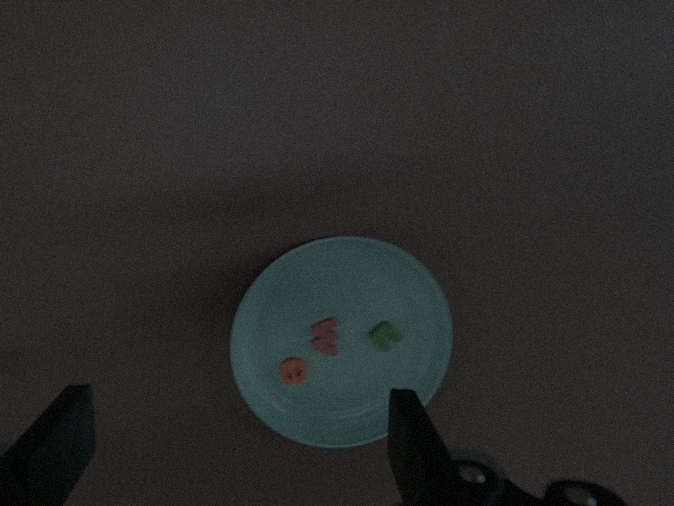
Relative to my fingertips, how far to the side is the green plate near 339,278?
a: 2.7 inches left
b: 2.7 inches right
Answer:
b
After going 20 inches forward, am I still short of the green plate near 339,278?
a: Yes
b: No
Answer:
b
